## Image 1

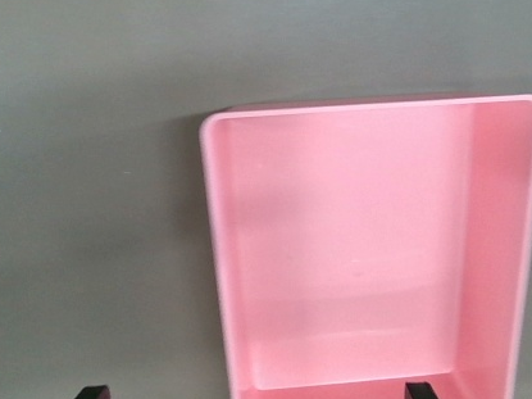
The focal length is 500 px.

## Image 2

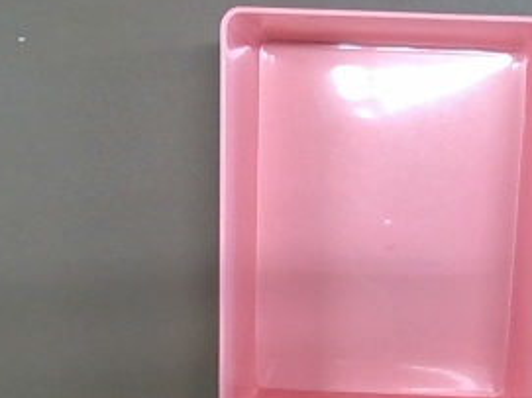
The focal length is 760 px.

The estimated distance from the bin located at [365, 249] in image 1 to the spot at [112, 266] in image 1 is 24.3 centimeters.
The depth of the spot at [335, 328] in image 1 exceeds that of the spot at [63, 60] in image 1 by 8.7 centimeters.
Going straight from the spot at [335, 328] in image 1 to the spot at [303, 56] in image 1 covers 26.9 centimeters.
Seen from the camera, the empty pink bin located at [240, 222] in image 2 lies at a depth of 60.4 centimeters.
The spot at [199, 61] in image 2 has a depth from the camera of 64.7 centimeters.
